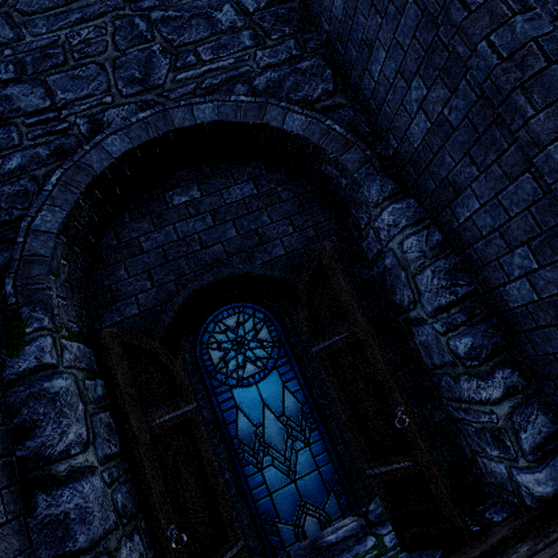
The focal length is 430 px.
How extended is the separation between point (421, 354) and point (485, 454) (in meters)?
0.95

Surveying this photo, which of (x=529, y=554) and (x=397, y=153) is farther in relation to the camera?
(x=397, y=153)

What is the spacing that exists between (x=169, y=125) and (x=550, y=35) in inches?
121

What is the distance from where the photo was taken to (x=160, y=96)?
4.05m

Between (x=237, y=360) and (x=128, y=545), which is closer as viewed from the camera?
(x=128, y=545)

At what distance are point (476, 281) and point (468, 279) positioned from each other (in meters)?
0.07

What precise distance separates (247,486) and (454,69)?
5588mm

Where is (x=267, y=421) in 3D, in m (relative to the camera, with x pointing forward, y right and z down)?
(6.27, -0.14, 1.95)

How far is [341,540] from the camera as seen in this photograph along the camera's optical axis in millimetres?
4552

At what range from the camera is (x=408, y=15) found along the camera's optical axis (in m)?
2.87

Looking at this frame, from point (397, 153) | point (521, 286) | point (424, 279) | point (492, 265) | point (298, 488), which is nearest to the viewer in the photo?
point (521, 286)

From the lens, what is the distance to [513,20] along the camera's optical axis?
223cm

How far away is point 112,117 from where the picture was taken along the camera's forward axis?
13.0ft

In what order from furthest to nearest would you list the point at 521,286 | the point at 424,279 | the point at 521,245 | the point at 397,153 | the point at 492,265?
the point at 397,153
the point at 424,279
the point at 492,265
the point at 521,286
the point at 521,245

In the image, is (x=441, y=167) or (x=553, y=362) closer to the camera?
(x=553, y=362)

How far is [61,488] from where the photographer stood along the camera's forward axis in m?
3.03

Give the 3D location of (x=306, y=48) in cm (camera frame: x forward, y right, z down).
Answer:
(428, 31, -247)

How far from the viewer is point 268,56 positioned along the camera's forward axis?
4229 mm

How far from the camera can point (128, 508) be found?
360cm

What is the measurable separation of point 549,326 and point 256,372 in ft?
14.0

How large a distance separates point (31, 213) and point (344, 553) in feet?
13.9

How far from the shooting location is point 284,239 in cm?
447

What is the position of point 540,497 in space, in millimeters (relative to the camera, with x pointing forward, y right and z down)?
(3227, 1936, 1584)
